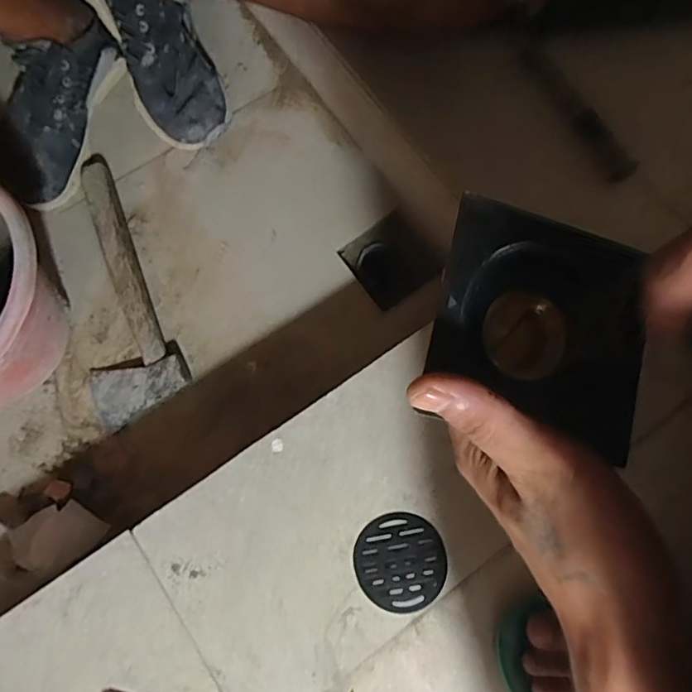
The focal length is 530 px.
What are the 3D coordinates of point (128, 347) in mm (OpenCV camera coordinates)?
(-258, 1, 624)

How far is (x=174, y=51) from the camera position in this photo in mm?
641

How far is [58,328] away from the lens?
58.1cm

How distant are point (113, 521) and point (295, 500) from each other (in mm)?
228

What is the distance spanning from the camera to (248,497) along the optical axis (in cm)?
45.5

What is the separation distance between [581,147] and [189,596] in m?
0.574

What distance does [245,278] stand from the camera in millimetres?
641

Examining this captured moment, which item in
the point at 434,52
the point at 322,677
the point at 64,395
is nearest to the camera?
the point at 322,677

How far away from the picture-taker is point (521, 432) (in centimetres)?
19.1

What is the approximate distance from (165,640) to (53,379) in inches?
13.28

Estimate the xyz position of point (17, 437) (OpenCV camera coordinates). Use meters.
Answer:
(-0.374, 0.104, 0.598)

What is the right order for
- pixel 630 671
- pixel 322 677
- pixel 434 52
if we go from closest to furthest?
pixel 630 671 → pixel 322 677 → pixel 434 52

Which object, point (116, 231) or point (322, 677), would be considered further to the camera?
point (116, 231)

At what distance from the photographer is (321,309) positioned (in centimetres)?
63.0

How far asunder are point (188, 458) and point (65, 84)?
469 mm

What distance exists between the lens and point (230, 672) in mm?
421

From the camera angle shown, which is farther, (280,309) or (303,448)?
(280,309)

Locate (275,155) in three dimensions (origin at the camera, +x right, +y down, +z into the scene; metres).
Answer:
(-0.092, -0.247, 0.681)

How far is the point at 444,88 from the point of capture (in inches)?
21.58

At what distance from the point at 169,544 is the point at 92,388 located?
0.800 feet

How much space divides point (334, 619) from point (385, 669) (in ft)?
0.180

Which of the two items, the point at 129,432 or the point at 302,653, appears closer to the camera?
the point at 302,653

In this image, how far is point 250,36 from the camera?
0.733 meters
